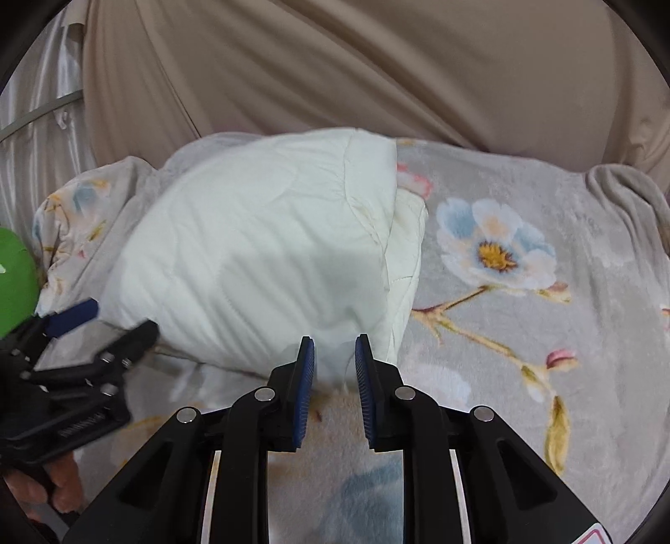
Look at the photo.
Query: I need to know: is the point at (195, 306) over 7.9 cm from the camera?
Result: Yes.
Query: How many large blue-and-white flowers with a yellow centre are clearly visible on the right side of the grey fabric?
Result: There is one.
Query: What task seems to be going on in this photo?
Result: Handling or folding fabric with grippers
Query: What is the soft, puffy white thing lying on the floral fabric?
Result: A folded piece of white padded fabric
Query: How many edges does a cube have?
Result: A cube has twelve edges.
